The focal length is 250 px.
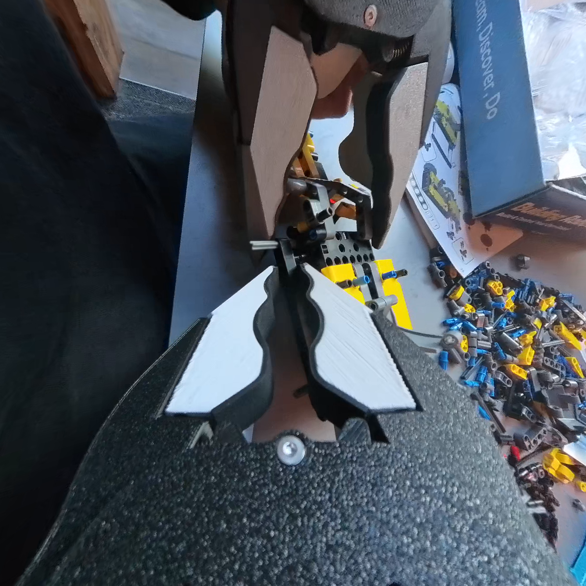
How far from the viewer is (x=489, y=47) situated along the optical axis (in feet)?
0.742

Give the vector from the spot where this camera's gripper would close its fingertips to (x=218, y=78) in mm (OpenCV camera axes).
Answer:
(-57, -151, 37)

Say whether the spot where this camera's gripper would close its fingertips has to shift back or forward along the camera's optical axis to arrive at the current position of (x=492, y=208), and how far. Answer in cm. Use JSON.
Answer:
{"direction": "forward", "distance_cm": 6.5}

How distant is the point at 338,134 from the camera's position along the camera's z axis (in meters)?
0.215

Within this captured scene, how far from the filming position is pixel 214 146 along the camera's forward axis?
181 mm

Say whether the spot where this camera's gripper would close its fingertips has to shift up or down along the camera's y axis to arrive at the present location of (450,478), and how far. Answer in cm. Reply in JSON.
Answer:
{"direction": "down", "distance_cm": 5.0}

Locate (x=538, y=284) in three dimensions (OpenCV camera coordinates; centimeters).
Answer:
(25.5, -0.9, 25.5)

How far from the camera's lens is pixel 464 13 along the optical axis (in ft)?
0.823

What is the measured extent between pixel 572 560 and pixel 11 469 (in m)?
0.425

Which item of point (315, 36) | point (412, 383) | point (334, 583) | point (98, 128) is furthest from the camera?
point (98, 128)

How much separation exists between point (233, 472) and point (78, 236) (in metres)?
0.140

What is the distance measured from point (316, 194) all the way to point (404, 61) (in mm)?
73

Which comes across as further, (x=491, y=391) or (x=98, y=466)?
(x=491, y=391)

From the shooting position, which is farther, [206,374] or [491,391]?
[491,391]

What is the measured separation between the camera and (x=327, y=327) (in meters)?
0.090

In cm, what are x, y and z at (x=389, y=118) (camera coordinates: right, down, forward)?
(5.1, -9.1, 12.9)

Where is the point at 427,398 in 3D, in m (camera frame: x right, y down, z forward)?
(0.036, 0.029, 0.066)

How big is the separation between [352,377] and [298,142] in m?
0.106

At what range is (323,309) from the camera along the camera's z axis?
9.9 centimetres

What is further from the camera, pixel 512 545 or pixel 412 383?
pixel 412 383

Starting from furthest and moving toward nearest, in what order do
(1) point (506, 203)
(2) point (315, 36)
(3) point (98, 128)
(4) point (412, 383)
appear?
(1) point (506, 203) > (3) point (98, 128) > (2) point (315, 36) > (4) point (412, 383)

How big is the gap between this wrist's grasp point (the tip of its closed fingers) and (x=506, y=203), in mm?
198

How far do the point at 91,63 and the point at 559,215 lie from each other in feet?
3.684

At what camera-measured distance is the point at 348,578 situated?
37mm

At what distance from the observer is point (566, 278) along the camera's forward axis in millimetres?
282

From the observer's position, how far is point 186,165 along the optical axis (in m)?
0.244

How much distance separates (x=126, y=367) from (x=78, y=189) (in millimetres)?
98
